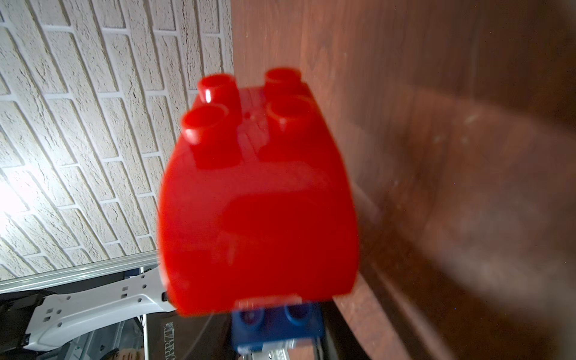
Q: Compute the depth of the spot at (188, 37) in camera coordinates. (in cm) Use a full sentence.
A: The spot at (188, 37) has a depth from the camera of 43.9 cm.
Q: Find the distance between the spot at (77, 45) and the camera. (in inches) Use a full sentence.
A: Along the camera's viewing axis, the spot at (77, 45) is 15.4 in out.
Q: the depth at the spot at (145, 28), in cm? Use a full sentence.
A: The distance from the camera to the spot at (145, 28) is 41.0 cm.
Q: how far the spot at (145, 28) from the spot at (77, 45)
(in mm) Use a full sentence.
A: The distance separating the spot at (145, 28) and the spot at (77, 45) is roughly 130 mm.
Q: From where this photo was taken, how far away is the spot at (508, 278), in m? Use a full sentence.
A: The spot at (508, 278) lies at roughly 0.044 m from the camera.
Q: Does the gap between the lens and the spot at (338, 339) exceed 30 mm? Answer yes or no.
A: Yes.
